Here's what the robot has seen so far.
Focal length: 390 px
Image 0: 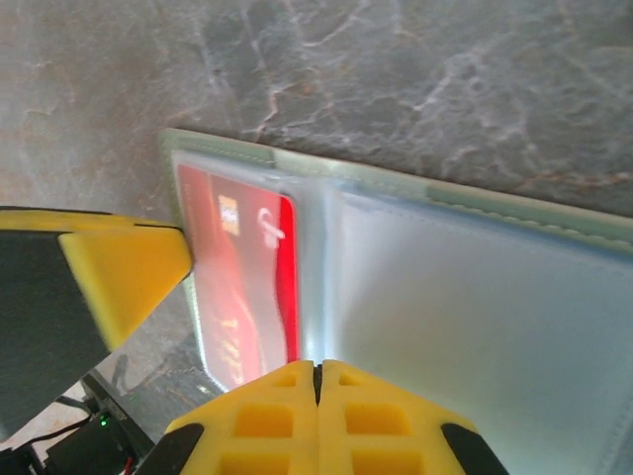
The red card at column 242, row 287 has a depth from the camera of twelve centimetres.
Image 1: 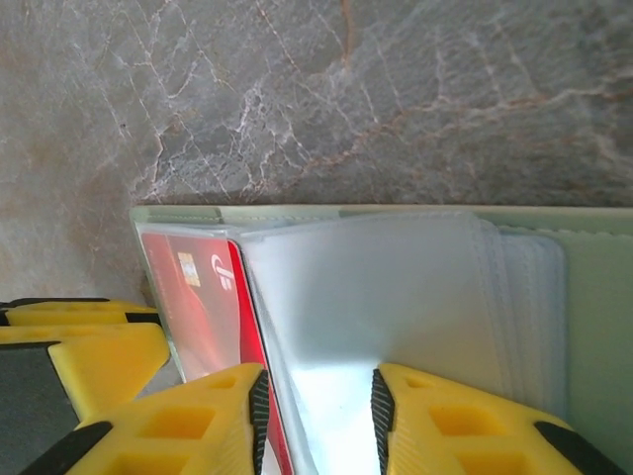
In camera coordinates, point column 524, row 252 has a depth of seven centimetres.
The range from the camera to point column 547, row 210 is six centimetres.
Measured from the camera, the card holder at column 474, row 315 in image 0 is seven centimetres away.
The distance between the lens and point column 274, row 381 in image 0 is eight centimetres.
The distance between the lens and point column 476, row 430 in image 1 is seven centimetres.
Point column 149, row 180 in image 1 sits fourteen centimetres from the camera.
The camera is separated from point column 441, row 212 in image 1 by seven centimetres.
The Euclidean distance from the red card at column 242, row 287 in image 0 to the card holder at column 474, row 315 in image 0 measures seven centimetres.
